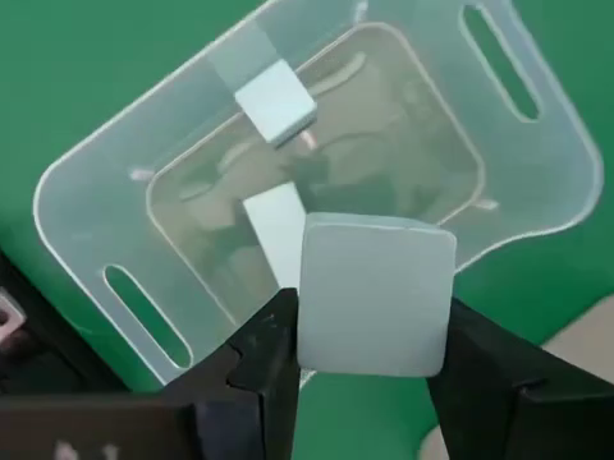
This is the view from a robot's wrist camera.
**For the spot at pixel column 47, row 93 and the spot at pixel column 275, row 404, how much farther from the camera is the first? Answer in a sentence.**
Seen from the camera, the spot at pixel column 47, row 93 lies further off than the spot at pixel column 275, row 404 by about 15.7 centimetres.

**which is deeper the spot at pixel column 166, row 26 or the spot at pixel column 461, row 32
Answer in a sentence.**
Measured from the camera, the farther of the spot at pixel column 166, row 26 and the spot at pixel column 461, row 32 is the spot at pixel column 166, row 26.

**The spot at pixel column 68, row 348: more than 50 centimetres from the lens or not?**
no

**For this image, determine the depth of the spot at pixel column 161, row 235. Answer in a sentence.**
The scene depth at the spot at pixel column 161, row 235 is 23.7 centimetres.

